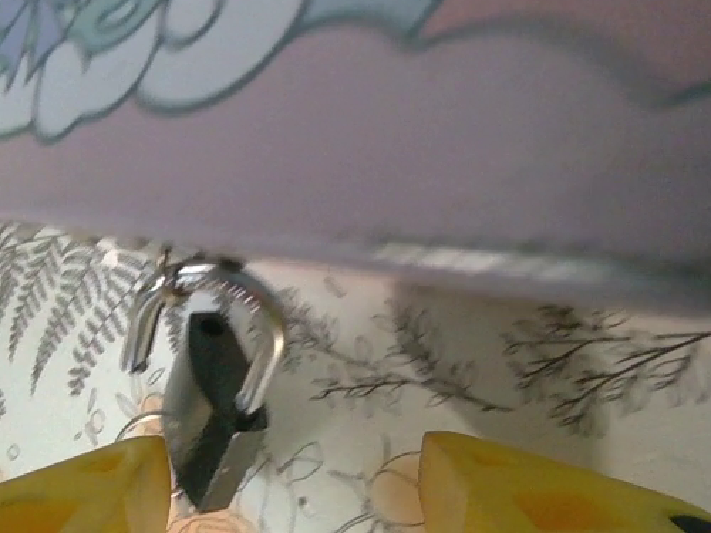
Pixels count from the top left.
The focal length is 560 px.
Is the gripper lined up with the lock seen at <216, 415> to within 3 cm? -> yes
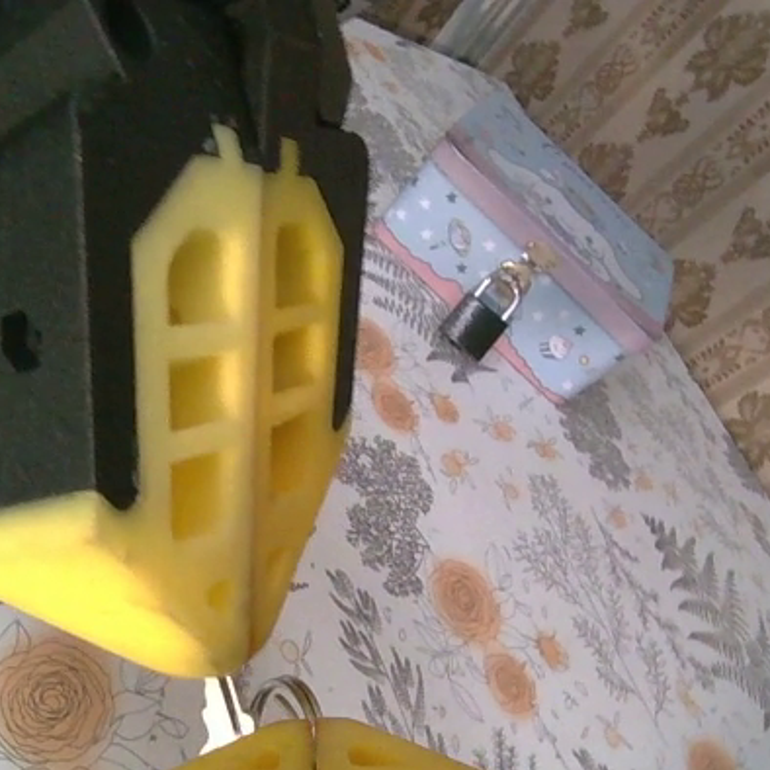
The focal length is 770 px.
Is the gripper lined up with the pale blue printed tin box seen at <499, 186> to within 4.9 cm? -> no
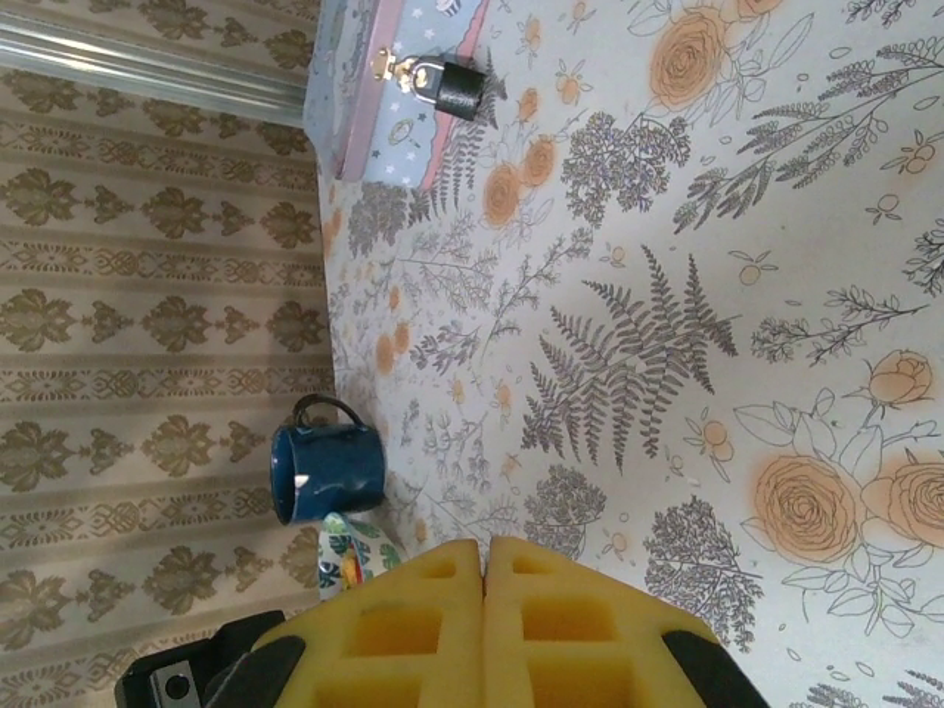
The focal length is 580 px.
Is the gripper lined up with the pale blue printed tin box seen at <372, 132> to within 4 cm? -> no
